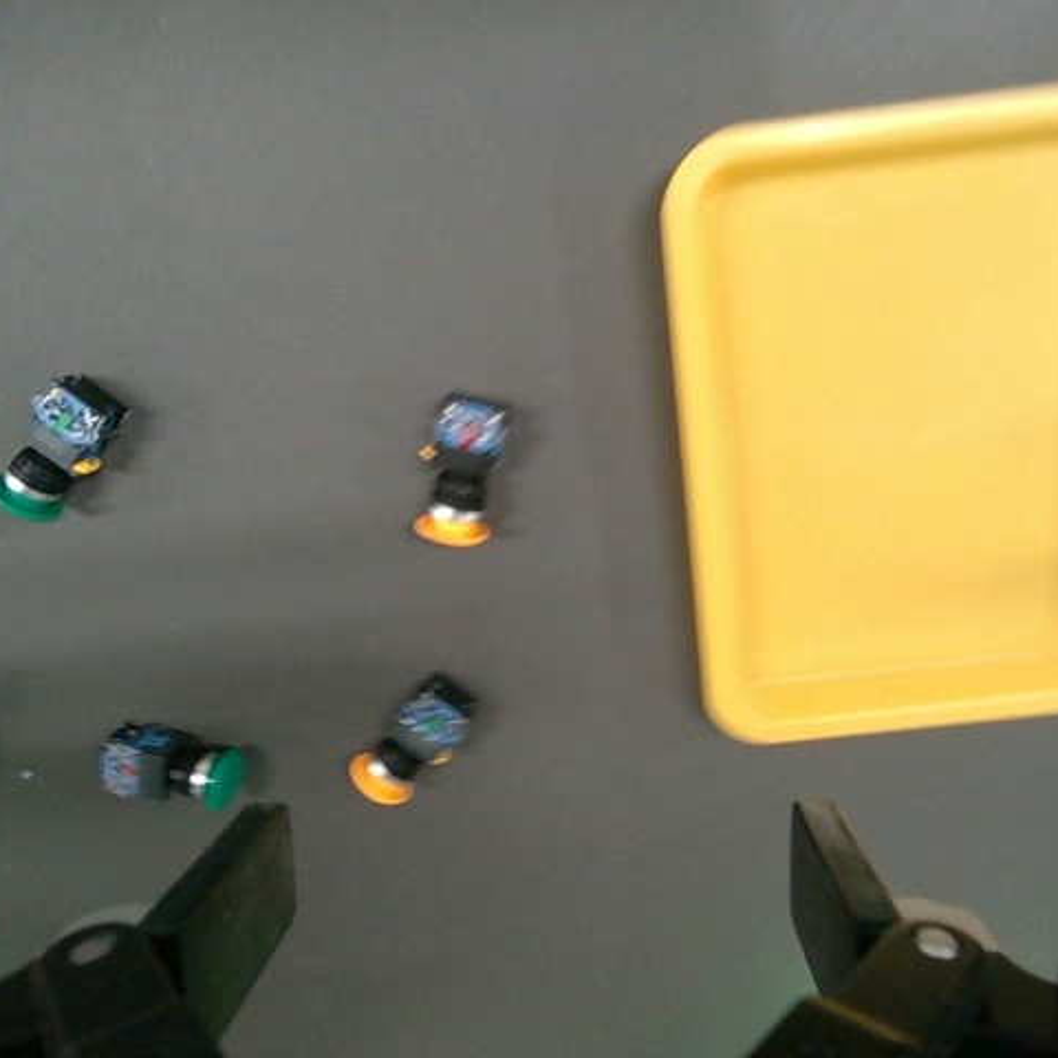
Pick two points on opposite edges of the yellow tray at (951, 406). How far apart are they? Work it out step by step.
Actual size ≈ 33.5 cm
Edge pixels: (938, 99), (994, 720)
Size in pixels = √((994 - 938)² + (720 - 99)²) = 624 px
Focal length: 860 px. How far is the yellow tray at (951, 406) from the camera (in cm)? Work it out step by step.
Depth = focal length · actual size / size in pixels = 860 · 33.5 / 624 = 46.2 cm
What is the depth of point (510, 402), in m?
0.471
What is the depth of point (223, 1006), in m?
0.124
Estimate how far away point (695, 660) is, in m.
0.519
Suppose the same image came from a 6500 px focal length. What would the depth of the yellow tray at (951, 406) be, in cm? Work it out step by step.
Depth = focal length · actual size / size in pixels = 6500 · 33.5 / 624 = 349.0 cm
